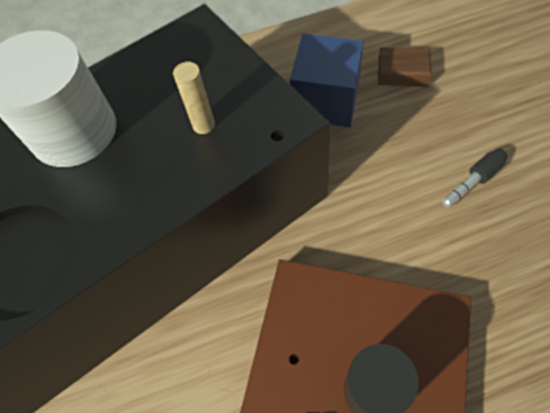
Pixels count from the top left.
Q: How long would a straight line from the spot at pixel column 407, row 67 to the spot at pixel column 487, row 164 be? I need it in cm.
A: 9 cm
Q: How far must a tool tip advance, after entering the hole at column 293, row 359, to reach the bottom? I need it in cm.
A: 1 cm
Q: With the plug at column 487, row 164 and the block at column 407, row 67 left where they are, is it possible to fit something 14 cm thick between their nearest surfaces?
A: no
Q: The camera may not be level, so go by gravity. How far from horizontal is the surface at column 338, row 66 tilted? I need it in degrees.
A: 0°
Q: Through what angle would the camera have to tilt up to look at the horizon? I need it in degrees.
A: 62°
